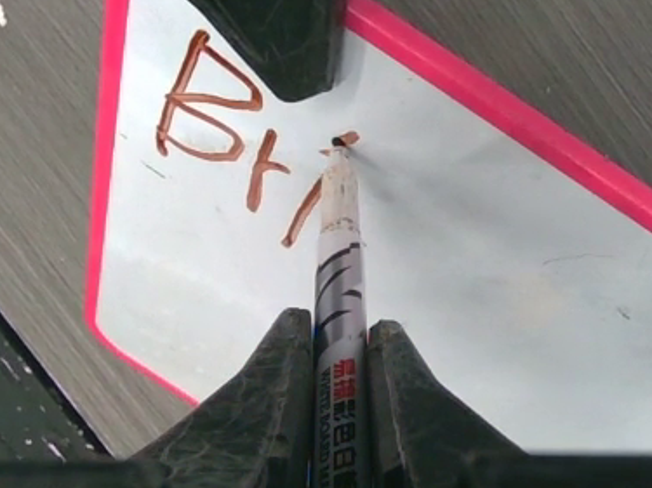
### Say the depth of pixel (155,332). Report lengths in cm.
In this image, the depth of pixel (155,332) is roughly 33.9 centimetres.

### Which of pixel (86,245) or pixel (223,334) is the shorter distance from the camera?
Of pixel (86,245) and pixel (223,334), the camera is closer to pixel (223,334).

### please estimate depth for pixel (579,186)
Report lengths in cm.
The camera's distance to pixel (579,186) comes out to 15.2 centimetres.

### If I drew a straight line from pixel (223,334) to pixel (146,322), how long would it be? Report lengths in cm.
The estimated distance from pixel (146,322) to pixel (223,334) is 5.0 centimetres.

